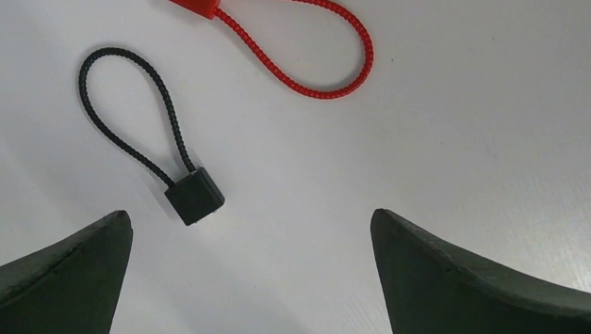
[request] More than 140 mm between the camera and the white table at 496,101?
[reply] Yes.
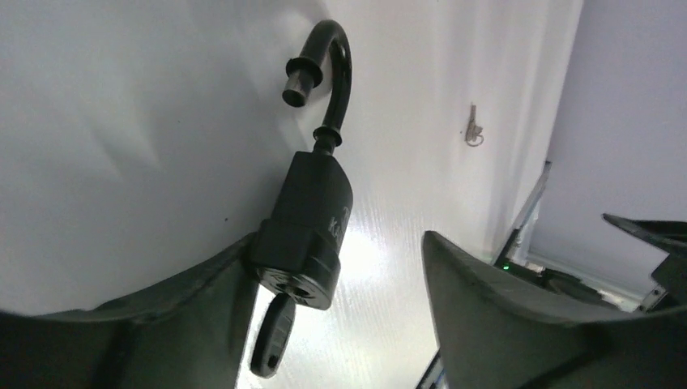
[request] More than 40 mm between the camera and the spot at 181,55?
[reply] Yes.
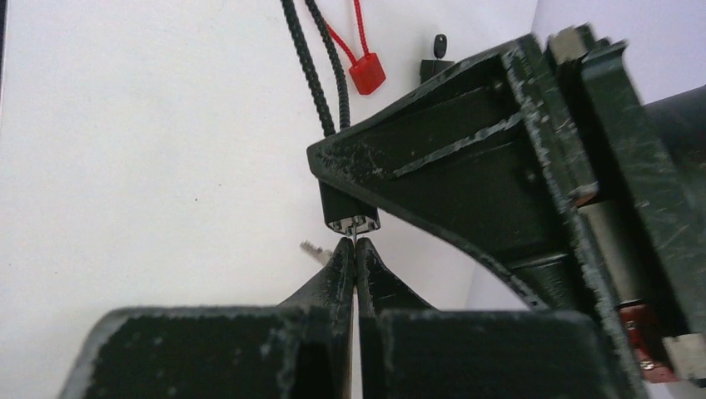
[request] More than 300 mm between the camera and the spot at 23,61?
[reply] No.
